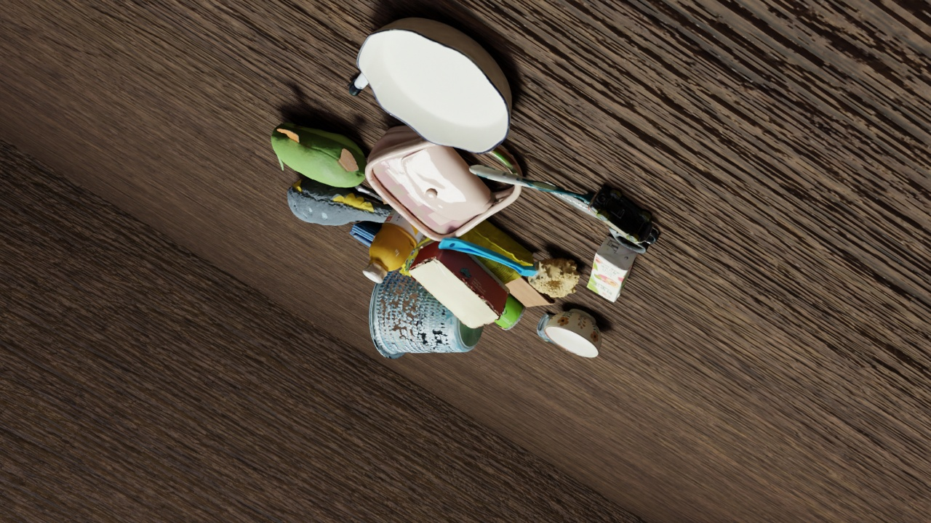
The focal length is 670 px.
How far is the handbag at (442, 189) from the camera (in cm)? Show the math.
Opposite edges: (377, 141), (500, 211)
Physical size across the view ≈ 21.1 cm
Size in pixels = √((500 - 377)² + (211 - 141)²) = 142 px
Distance from the camera = focal length · physical size / size in pixels = 670 · 21.1 / 142 = 99.6 cm
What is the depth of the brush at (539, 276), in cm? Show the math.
Opposite edges: (438, 247), (579, 275)
Physical size across the view ≈ 23.6 cm
Size in pixels = √((579 - 438)² + (275 - 247)²) = 144 px
Distance from the camera = focal length · physical size / size in pixels = 670 · 23.6 / 144 = 109.8 cm
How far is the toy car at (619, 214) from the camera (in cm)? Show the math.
Opposite edges: (594, 194), (656, 238)
Physical size across the view ≈ 10.1 cm
Size in pixels = √((656 - 594)² + (238 - 194)²) = 76 px
Distance from the camera = focal length · physical size / size in pixels = 670 · 10.1 / 76 = 89.0 cm
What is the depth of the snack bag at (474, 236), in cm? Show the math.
Opposite edges: (420, 241), (532, 267)
Physical size across the view ≈ 21.0 cm
Size in pixels = √((532 - 420)² + (267 - 241)²) = 115 px
Distance from the camera = focal length · physical size / size in pixels = 670 · 21.0 / 115 = 122.3 cm
